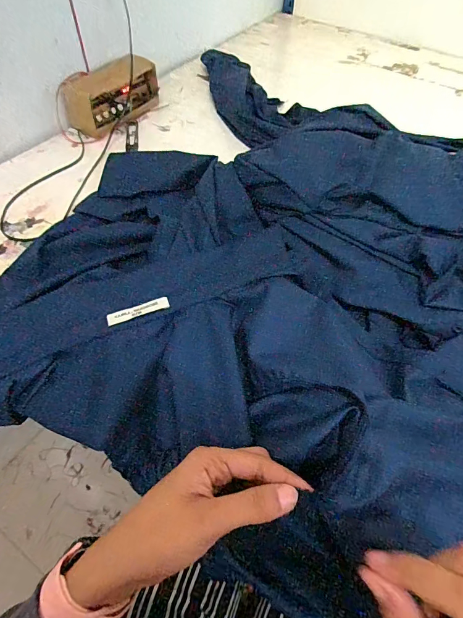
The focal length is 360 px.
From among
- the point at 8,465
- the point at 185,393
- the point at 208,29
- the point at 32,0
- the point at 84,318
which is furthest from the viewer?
the point at 8,465

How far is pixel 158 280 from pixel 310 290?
180 mm

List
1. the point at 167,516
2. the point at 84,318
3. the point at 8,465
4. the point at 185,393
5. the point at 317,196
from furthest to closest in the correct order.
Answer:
the point at 8,465 → the point at 317,196 → the point at 84,318 → the point at 185,393 → the point at 167,516

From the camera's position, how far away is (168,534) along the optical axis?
21.7 centimetres

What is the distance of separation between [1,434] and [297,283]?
3.191 ft

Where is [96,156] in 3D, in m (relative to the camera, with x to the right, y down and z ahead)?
(-0.238, -0.269, 0.629)

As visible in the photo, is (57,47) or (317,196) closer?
(317,196)

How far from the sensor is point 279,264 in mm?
420

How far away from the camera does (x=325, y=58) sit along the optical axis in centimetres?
90.3

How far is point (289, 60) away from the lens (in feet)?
2.966

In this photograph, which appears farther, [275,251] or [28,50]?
[28,50]

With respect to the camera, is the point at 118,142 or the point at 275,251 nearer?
the point at 275,251

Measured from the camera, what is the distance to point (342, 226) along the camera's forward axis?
0.445m

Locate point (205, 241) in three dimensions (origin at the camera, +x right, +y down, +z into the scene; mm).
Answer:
(-32, -84, 446)

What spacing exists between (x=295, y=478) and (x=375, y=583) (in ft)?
0.238

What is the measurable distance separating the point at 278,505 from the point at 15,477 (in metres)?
1.069

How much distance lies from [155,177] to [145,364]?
11.95 inches

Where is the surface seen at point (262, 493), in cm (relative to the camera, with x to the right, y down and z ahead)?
(2.0, 11.9, 23.0)

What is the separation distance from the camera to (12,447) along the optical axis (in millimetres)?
1016

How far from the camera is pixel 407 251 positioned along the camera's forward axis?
439 mm

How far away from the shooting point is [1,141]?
0.599 metres

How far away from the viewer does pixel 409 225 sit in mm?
446

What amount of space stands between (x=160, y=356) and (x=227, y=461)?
153 mm
